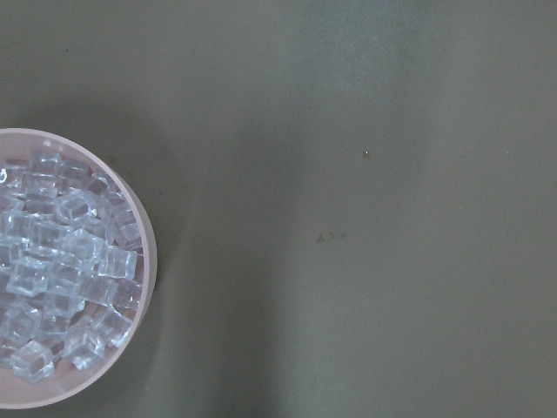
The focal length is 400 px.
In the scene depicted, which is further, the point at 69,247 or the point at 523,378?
the point at 523,378

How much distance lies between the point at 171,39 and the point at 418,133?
247mm

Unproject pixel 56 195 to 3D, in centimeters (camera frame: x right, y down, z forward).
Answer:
(-18.0, -1.0, 32.3)

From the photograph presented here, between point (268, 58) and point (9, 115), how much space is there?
25.6 cm

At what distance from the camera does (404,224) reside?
367 mm

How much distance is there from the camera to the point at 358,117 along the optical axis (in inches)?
14.63

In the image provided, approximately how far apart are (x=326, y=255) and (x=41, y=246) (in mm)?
237

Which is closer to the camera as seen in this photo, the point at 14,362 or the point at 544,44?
the point at 14,362

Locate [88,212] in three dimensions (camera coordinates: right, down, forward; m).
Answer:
(-0.153, 0.003, 0.323)

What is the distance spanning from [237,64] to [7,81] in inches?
8.86

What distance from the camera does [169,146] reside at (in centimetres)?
37.9

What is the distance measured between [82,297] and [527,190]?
39.1 cm

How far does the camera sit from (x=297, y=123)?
0.37 m

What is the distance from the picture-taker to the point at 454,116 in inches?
14.46

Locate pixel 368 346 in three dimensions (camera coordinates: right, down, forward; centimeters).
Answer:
(8.1, 12.5, 36.5)

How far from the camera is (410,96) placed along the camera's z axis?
37.0 cm

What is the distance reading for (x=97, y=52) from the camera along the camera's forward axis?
1.264 feet

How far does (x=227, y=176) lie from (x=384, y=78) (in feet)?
0.56

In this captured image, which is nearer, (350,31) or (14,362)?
(14,362)

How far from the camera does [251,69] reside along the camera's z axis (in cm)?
37.8

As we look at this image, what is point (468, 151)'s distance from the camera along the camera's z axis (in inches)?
14.40
